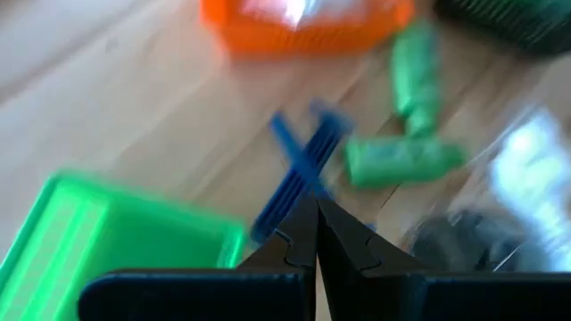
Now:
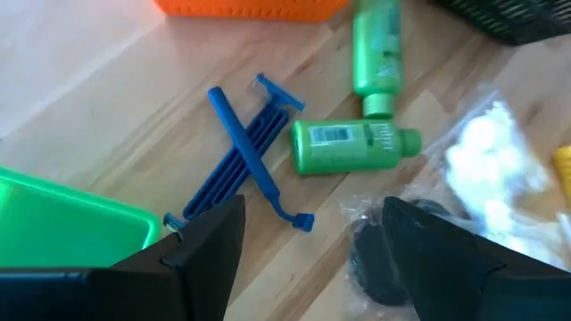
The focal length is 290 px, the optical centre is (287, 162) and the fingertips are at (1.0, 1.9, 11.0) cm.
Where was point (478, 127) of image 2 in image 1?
[516, 143]
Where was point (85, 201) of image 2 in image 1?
[172, 216]
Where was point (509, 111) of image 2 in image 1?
[546, 125]
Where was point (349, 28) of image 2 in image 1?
[388, 54]
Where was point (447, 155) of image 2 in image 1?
[490, 167]
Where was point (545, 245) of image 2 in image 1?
out of view
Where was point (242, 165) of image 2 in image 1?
[301, 182]
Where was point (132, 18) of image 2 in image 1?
[202, 62]
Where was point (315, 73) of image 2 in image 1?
[360, 97]
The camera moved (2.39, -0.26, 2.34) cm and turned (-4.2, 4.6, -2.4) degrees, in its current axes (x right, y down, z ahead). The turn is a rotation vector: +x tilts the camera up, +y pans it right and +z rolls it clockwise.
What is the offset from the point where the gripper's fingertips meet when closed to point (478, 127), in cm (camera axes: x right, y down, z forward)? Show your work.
Same point in image 1: (516, 143)
Lens distortion: small
With the camera's turn undone = (516, 143) rotated by (4.2, -4.6, 2.4) degrees = (483, 132)
Disparity in x = 483 - 478 = 5 px, too small to triangulate
Depth ~ 23.7 cm
Right of the camera ~ 15.8 cm
Down from the camera ~ -3.0 cm
From the fingertips = (right, down, depth) - fingertips = (15.8, -3.0, 23.7) - (1.0, 1.9, 11.0) = (14.8, -4.9, 12.7) cm
Is that point where the fingertips would close? no
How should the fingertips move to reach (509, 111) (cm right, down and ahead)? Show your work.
Same point in image 1: (546, 125)
Lens distortion: small
With the camera's turn undone = (546, 125) rotated by (4.2, -4.6, 2.4) degrees = (511, 116)
Disparity in y = 116 - 111 = 5 px, too small to triangulate
Depth ~ 26.8 cm
Right of the camera ~ 20.9 cm
Down from the camera ~ -4.9 cm
From the fingertips = (right, down, depth) - fingertips = (20.9, -4.9, 26.8) - (1.0, 1.9, 11.0) = (19.9, -6.8, 15.8) cm
Is that point where the fingertips would close? no
